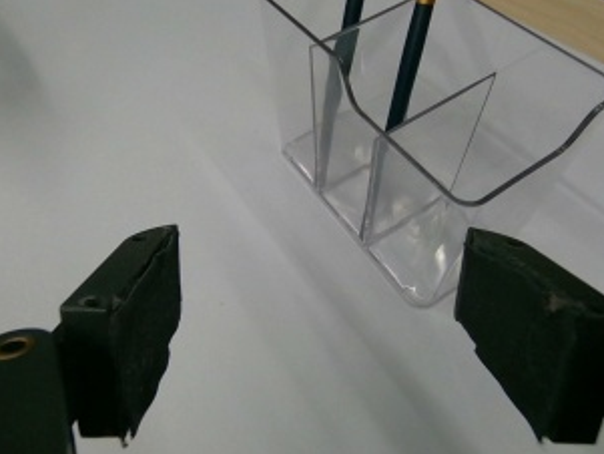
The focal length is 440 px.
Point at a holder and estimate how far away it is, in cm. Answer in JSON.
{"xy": [452, 173], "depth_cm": 21.5}
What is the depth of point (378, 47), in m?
0.186
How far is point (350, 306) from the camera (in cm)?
21.0
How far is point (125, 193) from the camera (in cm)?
26.4
